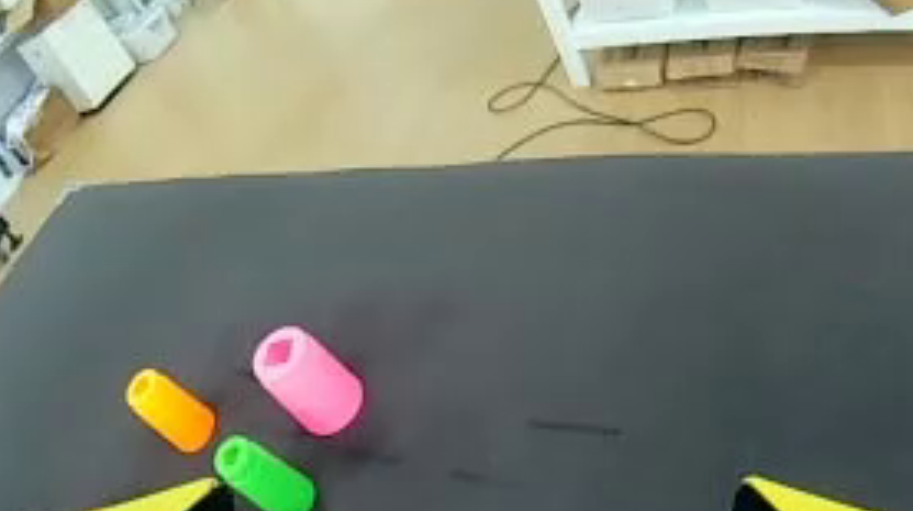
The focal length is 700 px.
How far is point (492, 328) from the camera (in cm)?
37.7
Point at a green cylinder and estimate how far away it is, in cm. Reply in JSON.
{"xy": [268, 482], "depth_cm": 31.6}
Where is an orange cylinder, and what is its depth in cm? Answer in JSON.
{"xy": [159, 400], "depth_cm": 37.1}
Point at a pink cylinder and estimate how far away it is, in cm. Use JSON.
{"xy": [291, 360], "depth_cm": 33.8}
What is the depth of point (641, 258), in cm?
36.7
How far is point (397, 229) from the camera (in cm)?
46.5
